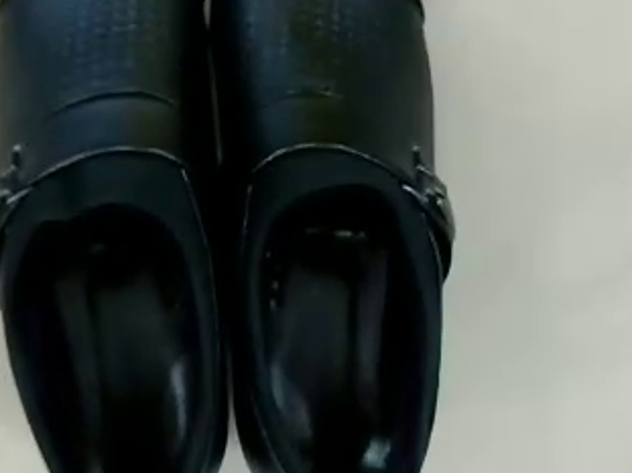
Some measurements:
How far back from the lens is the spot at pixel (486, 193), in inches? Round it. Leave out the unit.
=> 13
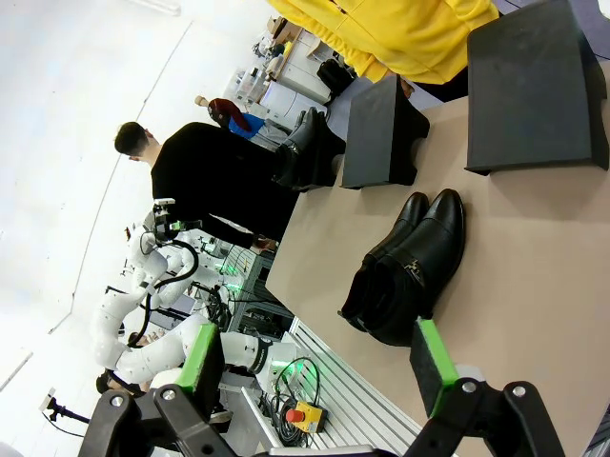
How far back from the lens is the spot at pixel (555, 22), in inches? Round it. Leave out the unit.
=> 12
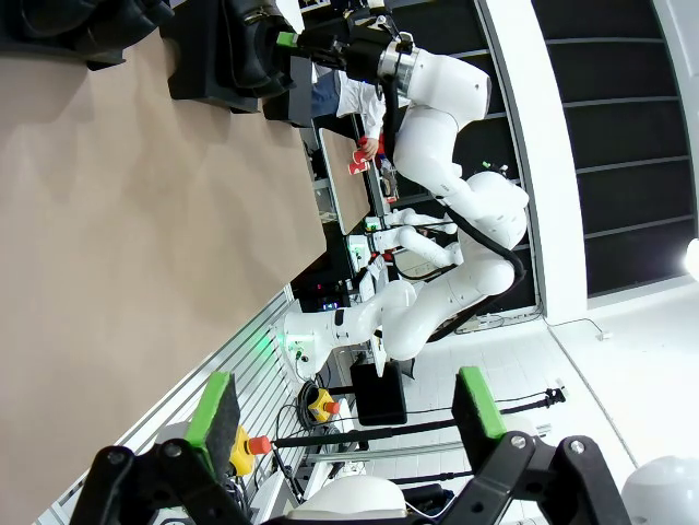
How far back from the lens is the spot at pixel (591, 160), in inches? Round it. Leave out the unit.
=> 142
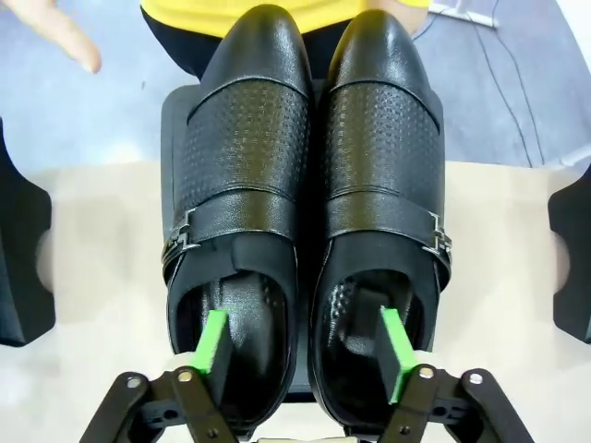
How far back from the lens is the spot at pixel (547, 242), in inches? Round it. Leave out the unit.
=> 13
